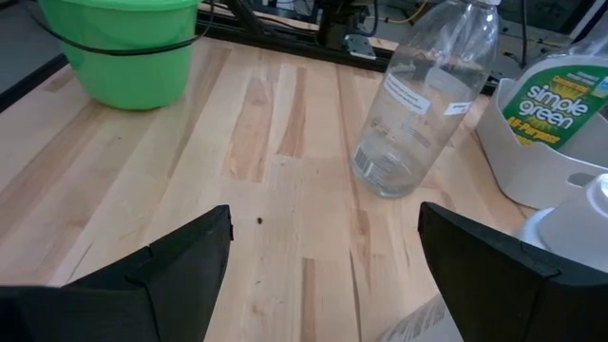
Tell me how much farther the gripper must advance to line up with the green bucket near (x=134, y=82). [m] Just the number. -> 0.235
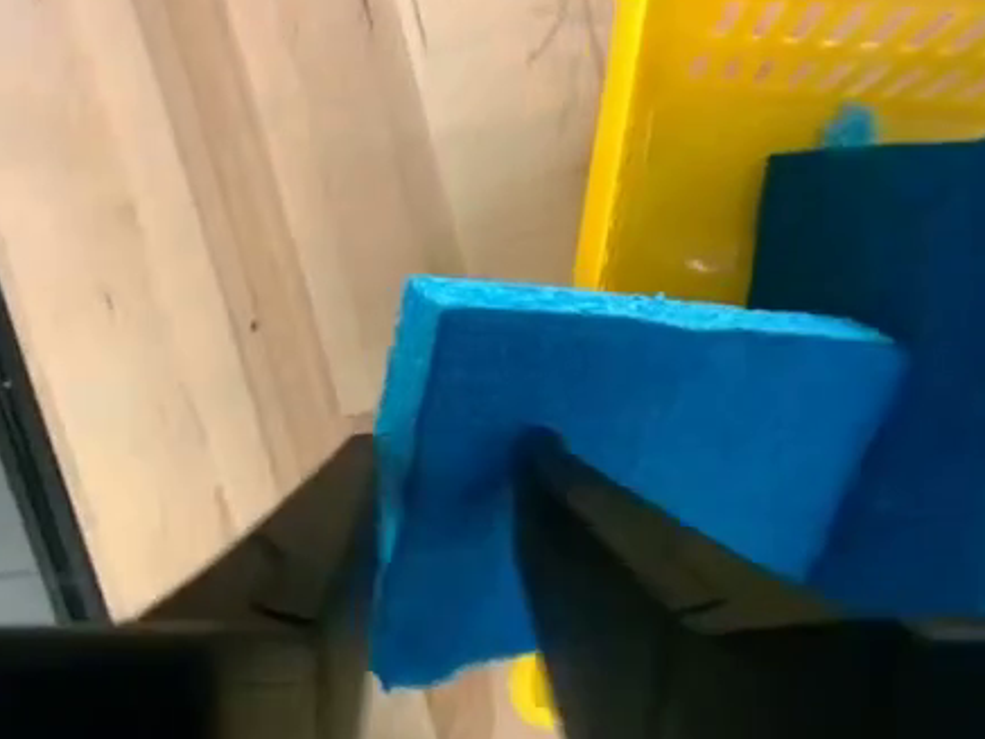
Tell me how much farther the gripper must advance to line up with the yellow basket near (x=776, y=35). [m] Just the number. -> 0.062
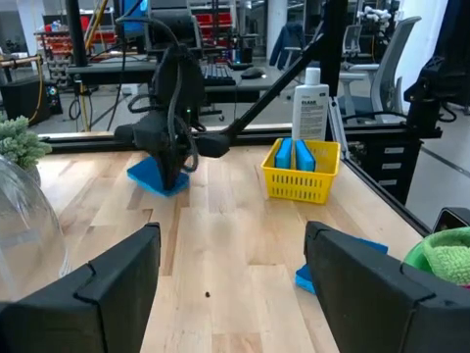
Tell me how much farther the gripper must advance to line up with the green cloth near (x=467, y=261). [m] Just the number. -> 0.029
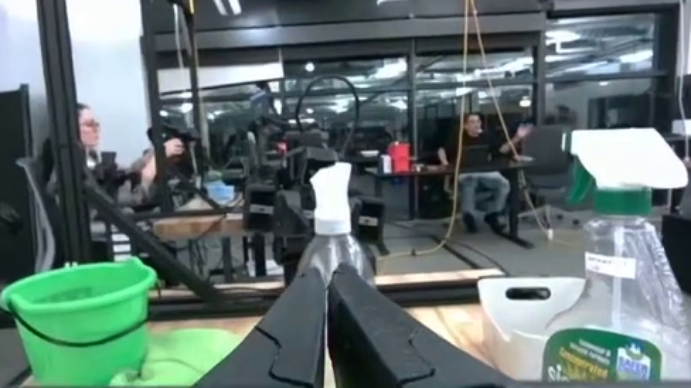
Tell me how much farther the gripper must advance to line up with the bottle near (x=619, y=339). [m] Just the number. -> 0.155
